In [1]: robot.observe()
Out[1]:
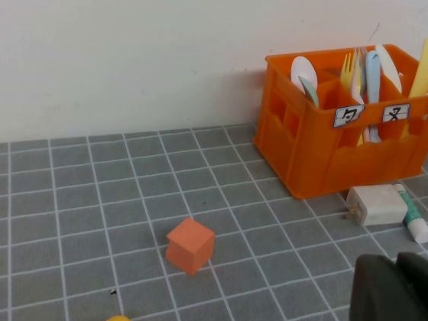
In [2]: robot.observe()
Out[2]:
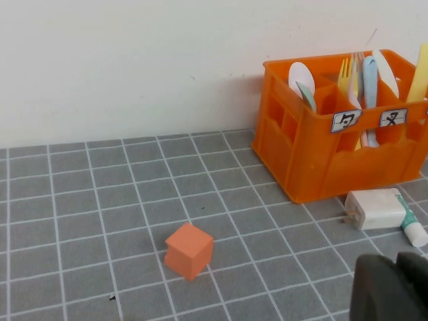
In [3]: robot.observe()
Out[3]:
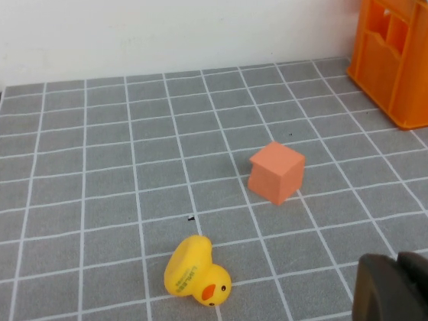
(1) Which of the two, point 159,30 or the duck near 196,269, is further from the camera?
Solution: point 159,30
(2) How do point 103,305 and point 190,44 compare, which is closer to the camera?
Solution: point 103,305
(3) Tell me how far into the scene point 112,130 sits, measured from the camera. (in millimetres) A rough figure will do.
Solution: 519
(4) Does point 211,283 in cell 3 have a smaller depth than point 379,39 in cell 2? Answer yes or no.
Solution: yes
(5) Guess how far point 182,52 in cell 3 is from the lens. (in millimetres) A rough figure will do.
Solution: 610
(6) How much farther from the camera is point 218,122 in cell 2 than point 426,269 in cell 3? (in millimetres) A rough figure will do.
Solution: 608
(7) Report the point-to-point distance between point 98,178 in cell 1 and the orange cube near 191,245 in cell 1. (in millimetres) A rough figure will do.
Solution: 186
